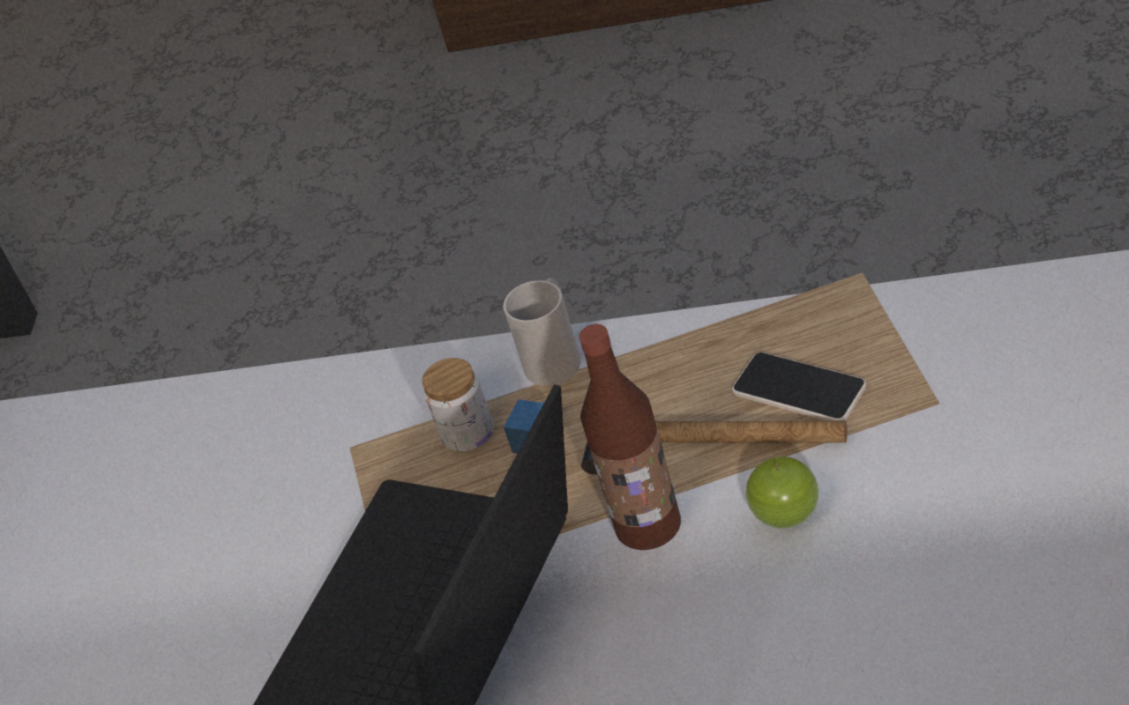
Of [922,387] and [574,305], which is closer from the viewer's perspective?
[922,387]

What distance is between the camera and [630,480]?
2061mm

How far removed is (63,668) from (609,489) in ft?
2.19

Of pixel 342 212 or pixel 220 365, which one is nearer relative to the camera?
pixel 220 365

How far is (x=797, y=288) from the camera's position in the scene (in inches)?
130.14

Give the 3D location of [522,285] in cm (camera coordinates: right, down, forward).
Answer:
(-5.1, -8.1, 233.5)

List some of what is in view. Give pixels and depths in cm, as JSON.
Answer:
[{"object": "laptop", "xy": [411, 577], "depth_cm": 216.9}, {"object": "phone", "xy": [799, 387], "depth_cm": 225.6}]

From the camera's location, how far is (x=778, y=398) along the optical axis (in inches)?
88.58

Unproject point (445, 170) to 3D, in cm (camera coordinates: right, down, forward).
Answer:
(-23.1, -35.5, 376.0)

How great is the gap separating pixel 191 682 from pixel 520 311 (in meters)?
0.59

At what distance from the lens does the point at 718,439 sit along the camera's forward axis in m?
2.22

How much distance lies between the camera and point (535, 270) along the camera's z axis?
3.49 meters

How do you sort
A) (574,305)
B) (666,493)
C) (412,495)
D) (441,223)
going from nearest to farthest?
1. (666,493)
2. (412,495)
3. (574,305)
4. (441,223)

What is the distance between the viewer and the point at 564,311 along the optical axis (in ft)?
7.60

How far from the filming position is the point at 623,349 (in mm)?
2380

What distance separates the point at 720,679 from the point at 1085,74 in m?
1.94

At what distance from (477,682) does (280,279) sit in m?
1.73

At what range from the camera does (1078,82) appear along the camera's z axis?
3535 mm
